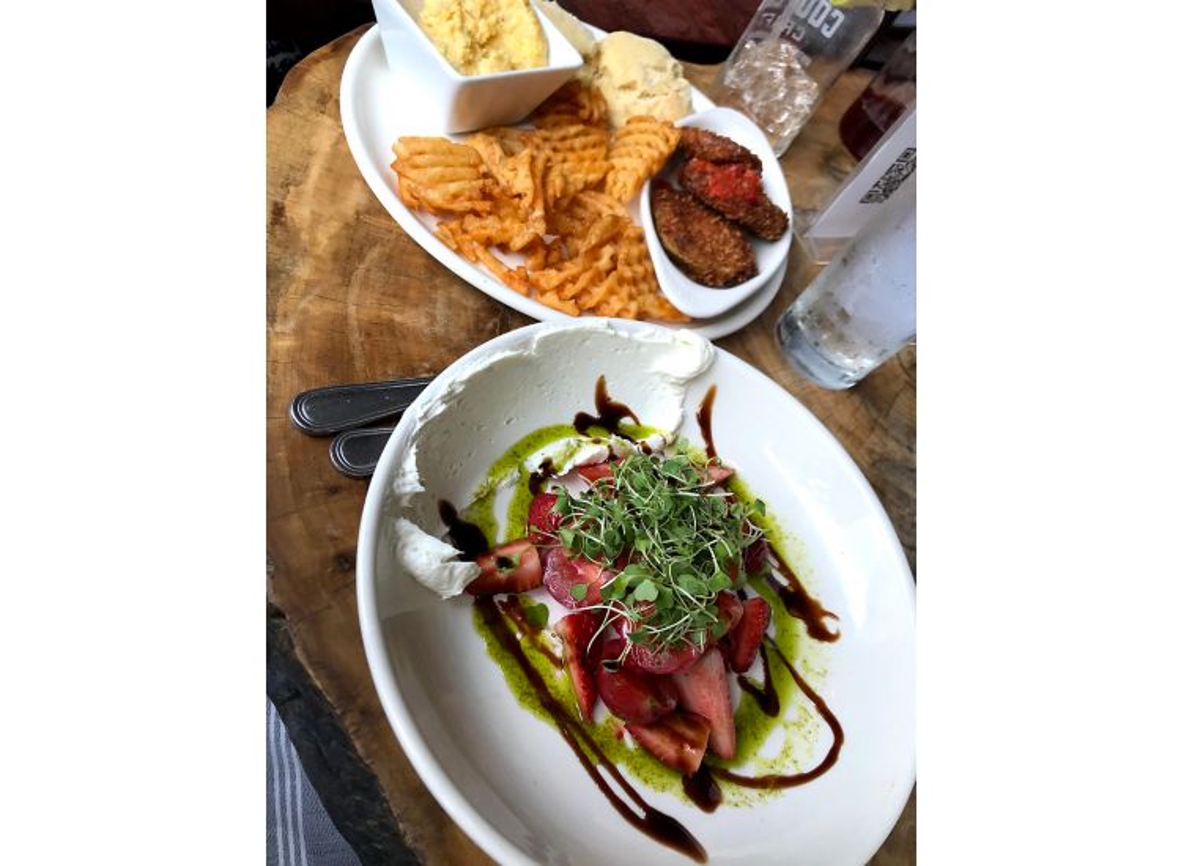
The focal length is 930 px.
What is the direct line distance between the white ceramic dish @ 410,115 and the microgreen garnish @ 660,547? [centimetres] 28.3 centimetres
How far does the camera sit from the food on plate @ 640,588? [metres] 0.370 metres
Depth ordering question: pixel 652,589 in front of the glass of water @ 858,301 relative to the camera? yes
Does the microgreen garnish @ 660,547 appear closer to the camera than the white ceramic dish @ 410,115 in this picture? yes
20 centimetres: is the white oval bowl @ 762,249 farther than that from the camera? yes
